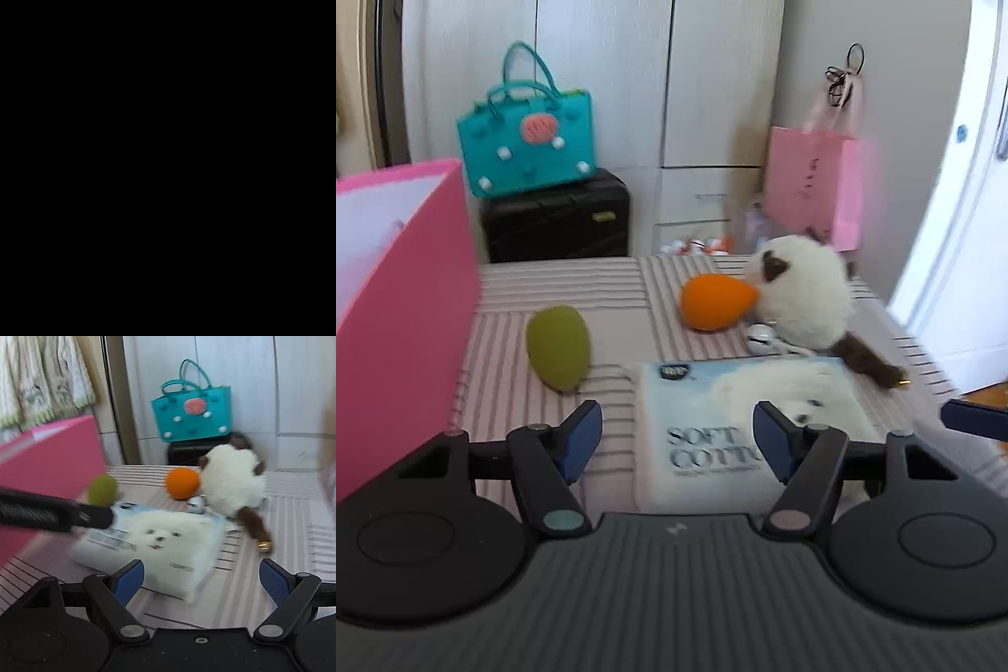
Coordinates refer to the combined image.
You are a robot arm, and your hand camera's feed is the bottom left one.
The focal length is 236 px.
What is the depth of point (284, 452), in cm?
104.5
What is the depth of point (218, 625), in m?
0.15
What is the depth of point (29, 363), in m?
0.67
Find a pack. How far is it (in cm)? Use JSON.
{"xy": [156, 541], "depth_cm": 19.7}
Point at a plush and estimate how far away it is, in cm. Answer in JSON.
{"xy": [232, 481], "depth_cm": 22.4}
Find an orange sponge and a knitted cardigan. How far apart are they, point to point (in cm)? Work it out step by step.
Orange sponge: pixel (182, 483), depth ≈ 27.2 cm
Knitted cardigan: pixel (40, 384), depth ≈ 75.3 cm
Difference in the image plane ≈ 87.8 cm
Depth difference = 75.3 − 27.2 = 48.1 cm
Total distance = √(difference in the image plane² + depth difference²) = √(87.8² + 48.1²) = 100.1 cm
